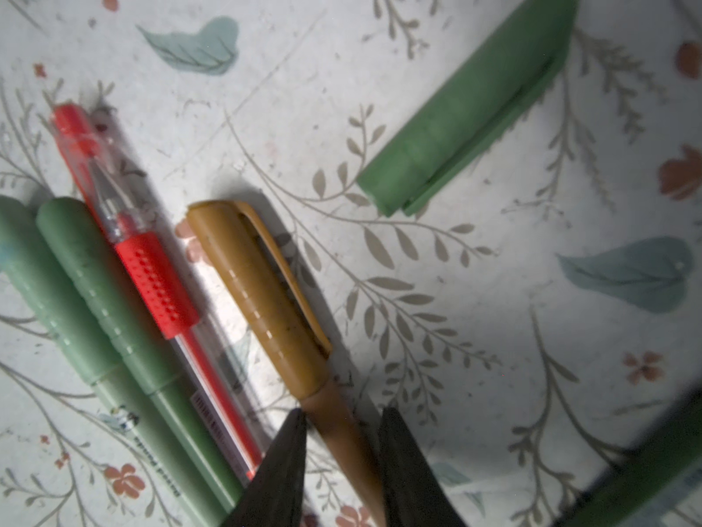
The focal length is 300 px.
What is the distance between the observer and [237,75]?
0.079 meters

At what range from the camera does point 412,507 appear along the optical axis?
0.208ft

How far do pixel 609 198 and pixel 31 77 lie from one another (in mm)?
165

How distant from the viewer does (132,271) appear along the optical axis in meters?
0.083

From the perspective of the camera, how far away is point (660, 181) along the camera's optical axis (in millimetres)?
75

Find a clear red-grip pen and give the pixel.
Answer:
[153, 277]

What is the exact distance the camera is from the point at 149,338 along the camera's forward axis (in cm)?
8.7

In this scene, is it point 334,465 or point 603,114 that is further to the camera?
point 334,465

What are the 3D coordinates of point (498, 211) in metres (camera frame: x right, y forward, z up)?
(0.040, 0.080, 0.013)

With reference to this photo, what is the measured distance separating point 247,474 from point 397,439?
2.12 inches

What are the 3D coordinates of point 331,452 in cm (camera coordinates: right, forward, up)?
(-0.6, 9.3, -5.5)

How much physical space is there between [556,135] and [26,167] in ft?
0.507

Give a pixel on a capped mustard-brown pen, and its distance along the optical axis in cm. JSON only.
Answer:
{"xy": [258, 282], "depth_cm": 8.2}

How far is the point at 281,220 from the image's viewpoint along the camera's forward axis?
8.6cm

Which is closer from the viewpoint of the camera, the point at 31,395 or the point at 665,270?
the point at 665,270

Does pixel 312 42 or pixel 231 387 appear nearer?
pixel 312 42

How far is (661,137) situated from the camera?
73mm

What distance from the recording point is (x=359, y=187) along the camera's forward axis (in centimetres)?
8.2

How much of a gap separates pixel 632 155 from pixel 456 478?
0.100 meters
